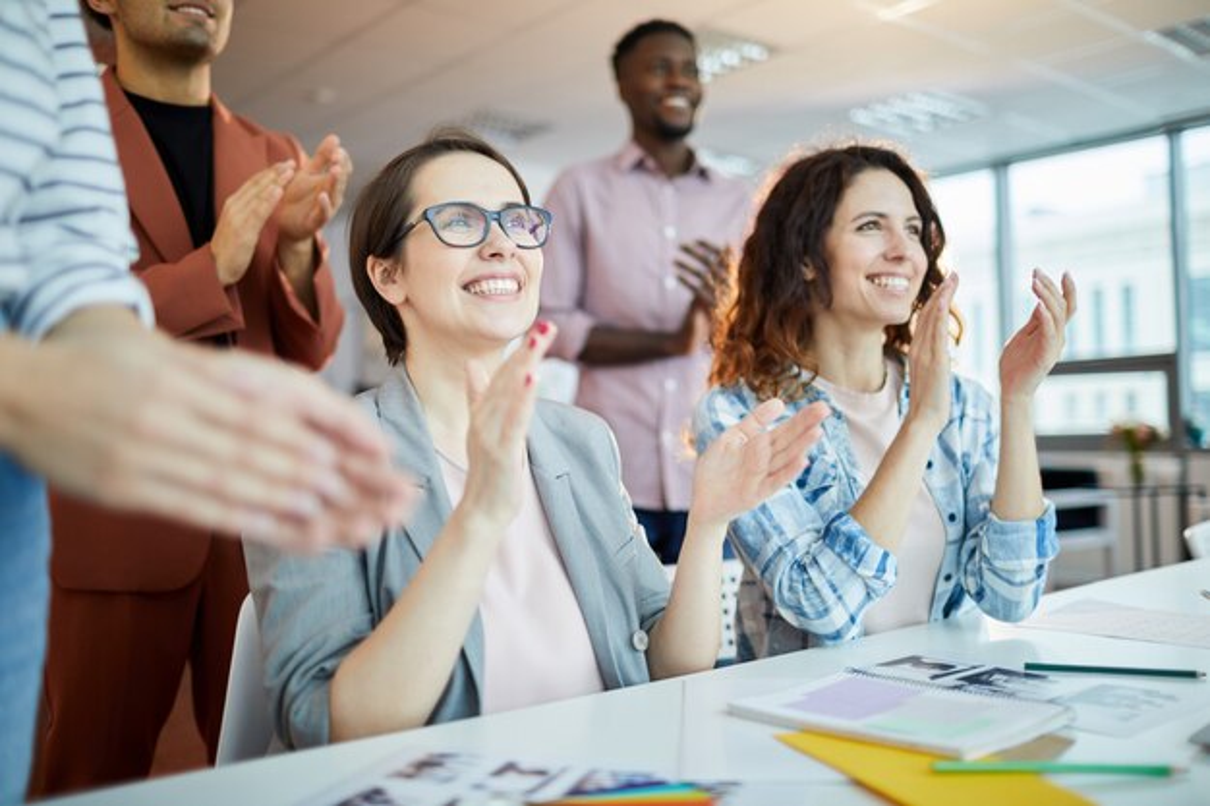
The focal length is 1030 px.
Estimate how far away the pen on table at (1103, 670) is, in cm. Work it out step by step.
Endpoints: (1023, 665), (1205, 674)
Real span ≈ 21.7 cm
Span in pixels = sqrt((1205 - 1023)^2 + (674 - 665)^2) = 182 px
Distance from the camera = focal length * real span / span in pixels = 1030 * 21.7 / 182 = 122.8 cm
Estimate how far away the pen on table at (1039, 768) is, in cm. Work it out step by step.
Endpoints: (931, 766), (1178, 769)
Real span ≈ 20.9 cm
Span in pixels = sqrt((1178 - 931)^2 + (769 - 766)^2) = 247 px
Distance from the camera = focal length * real span / span in pixels = 1030 * 20.9 / 247 = 87.2 cm
